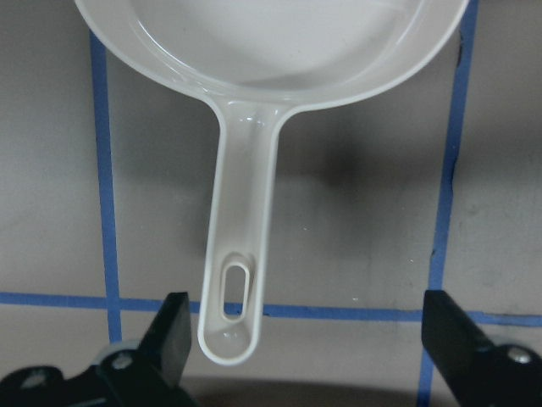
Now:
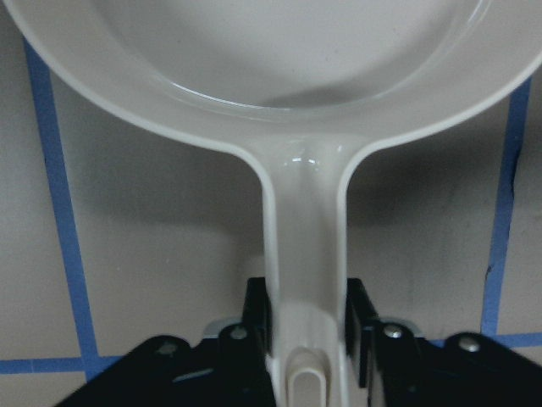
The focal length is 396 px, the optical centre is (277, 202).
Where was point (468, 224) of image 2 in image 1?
[416, 213]
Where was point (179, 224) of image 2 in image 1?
[191, 196]
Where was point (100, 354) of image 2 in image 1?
[120, 296]
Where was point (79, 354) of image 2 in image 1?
[104, 295]
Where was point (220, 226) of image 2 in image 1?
hidden
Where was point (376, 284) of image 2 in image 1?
[341, 257]
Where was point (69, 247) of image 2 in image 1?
[107, 207]
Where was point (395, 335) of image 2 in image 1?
on the gripper
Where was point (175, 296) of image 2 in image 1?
[183, 253]
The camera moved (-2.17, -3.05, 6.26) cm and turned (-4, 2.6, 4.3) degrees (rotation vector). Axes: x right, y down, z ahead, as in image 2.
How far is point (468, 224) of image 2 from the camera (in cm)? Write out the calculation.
In image 1: (416, 213)
Lens distortion: small
Corrected for the turn = (416, 213) rotated by (4, -2.6, -4.3) degrees = (396, 176)
Shift in x = 396 - 468 = -72 px
Pixels from centre = 396 - 277 = 119 px
Depth = (focal length * move right - pixels from centre * move ahead) / shift = (396 * (-2.17) - 119 * 6.26) / (-72) = (-859.32 - 744.94) / (-72) = -1604.26 / (-72) = 22.3 cm
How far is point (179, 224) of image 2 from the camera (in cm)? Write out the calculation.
In image 1: (191, 196)
Lens distortion: small
Corrected for the turn = (191, 196) rotated by (4, -2.6, -4.3) degrees = (170, 175)
Shift in y = 175 - 224 = -49 px
Pixels from centre = 175 - 202 = -27 px
Depth = (focal length * move down - pixels from centre * move ahead) / shift = (396 * (-3.05) - (-27) * 6.26) / (-49) = (-1207.8 - (-169.02)) / (-49) = -1038.78 / (-49) = 21.2 cm
